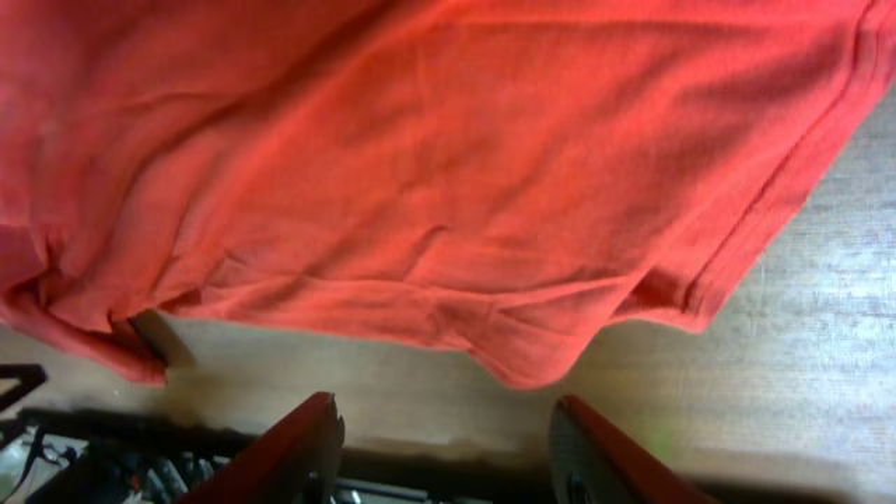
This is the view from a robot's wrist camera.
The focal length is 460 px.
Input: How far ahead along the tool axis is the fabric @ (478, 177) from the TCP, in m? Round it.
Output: 0.13 metres
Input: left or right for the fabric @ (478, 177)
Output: right
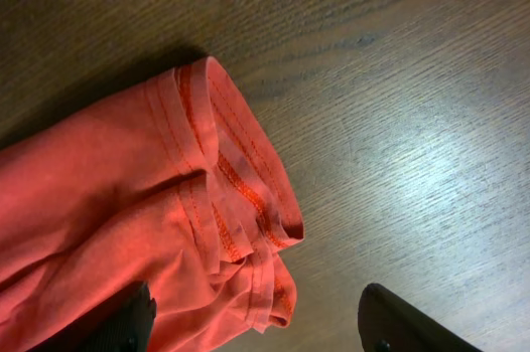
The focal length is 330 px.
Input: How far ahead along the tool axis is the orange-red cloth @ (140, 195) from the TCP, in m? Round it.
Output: 0.07 metres
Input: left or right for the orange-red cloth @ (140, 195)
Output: left
